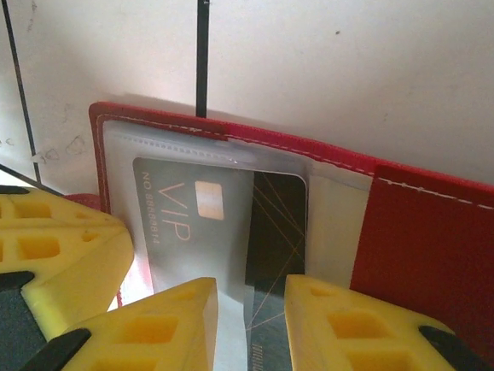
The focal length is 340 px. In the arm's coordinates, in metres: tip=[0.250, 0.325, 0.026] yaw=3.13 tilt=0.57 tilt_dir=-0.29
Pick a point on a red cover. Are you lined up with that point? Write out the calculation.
Red cover: pixel (437, 251)
Going straight down, the gripper lands at: (260, 284)
Offset right in the picture ≈ 0.042 m
Offset up in the picture ≈ 0.023 m
Picture right, in the arm's axes = (cos(yaw), sin(yaw)) = (cos(3.13), sin(3.13)) = (-1.000, 0.012)
Picture up, in the arm's axes = (-sin(yaw), cos(yaw)) = (-0.012, -1.000)
Move = offset right × picture right + offset up × picture up = 0.042 × (-1.000, 0.012) + 0.023 × (-0.012, -1.000) = (-0.042, -0.022) m
Goal = tip + move = (0.250, 0.325) + (-0.042, -0.022) = (0.208, 0.303) m
Distance to move = √((-0.042)² + (-0.022)²) = 0.047 m
Lined up (within 0.02 m)? 0.047 ≥ 0.02, so no
